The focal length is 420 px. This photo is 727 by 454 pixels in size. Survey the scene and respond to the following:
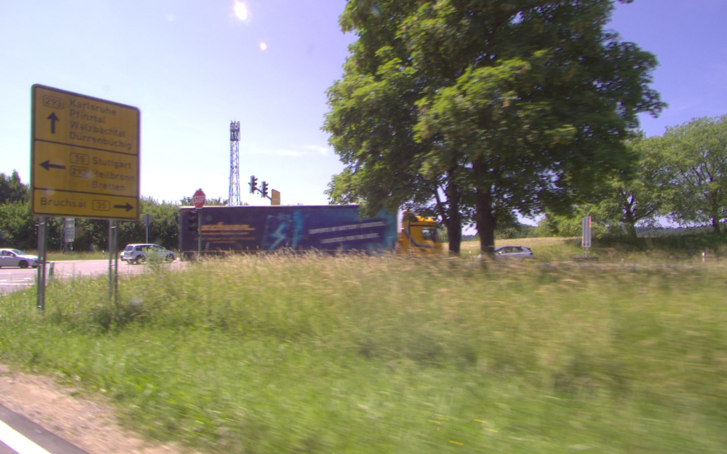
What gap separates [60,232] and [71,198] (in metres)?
61.8

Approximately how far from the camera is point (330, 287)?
7634 millimetres

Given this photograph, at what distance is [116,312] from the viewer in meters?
7.67

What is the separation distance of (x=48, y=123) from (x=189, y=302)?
4.53 metres

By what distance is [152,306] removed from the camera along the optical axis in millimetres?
7500

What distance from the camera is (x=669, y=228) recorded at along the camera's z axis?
1766 inches

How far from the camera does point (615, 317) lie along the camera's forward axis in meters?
5.79

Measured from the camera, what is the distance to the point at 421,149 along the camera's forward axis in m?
13.4

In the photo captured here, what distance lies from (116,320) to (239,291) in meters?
2.30

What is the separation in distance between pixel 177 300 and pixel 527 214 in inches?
483

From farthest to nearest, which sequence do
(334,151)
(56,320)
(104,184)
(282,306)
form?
(334,151), (104,184), (56,320), (282,306)

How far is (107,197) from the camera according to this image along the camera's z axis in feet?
29.2

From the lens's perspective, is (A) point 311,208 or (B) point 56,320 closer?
(B) point 56,320

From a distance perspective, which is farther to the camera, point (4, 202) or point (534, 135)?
point (4, 202)

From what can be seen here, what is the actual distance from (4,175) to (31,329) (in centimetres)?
7478

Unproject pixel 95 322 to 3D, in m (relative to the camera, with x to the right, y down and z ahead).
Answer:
(-4.46, 1.53, 6.79)

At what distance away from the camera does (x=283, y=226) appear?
2588cm

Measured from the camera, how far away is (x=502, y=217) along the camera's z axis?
591 inches

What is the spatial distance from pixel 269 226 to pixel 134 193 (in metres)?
16.6

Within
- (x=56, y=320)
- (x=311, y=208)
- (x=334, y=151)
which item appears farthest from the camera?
(x=311, y=208)

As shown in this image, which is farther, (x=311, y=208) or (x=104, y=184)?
(x=311, y=208)

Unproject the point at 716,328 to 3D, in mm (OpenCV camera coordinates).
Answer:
(3718, 1029, 4540)

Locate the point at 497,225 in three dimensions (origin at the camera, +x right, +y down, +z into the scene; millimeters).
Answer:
(4369, -46, 13937)
